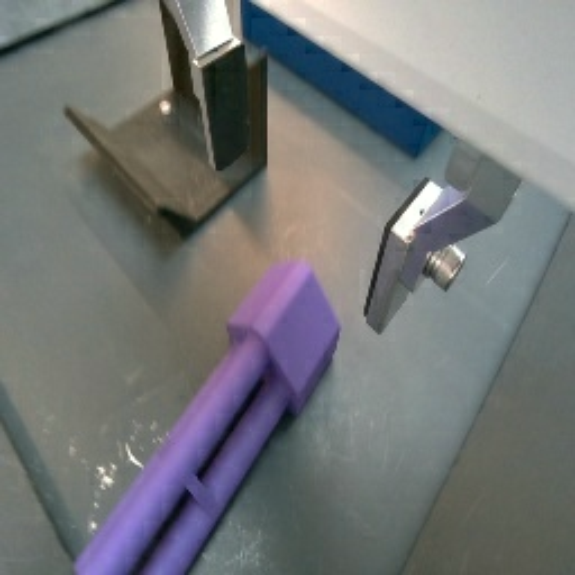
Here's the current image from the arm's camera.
Compared with the point at (16, 364), is the point at (245, 466) closer to the camera? True or false?
True
Please report the distance between the lens and the point at (124, 46).
38.3 cm
How far is it from the point at (553, 284) over to the point at (104, 151)?
32.1 cm
does the point at (104, 151) sit further than 40 cm away from the lens
True or false?
False
From the camera's point of view, is the point at (553, 284) more than 20 cm away? True or false?
True
Check if the point at (535, 450) is closer to camera than the point at (263, 180). True or false?
True
Kindly provide the distance between the point at (263, 180) and the point at (124, 46).
22.5 cm
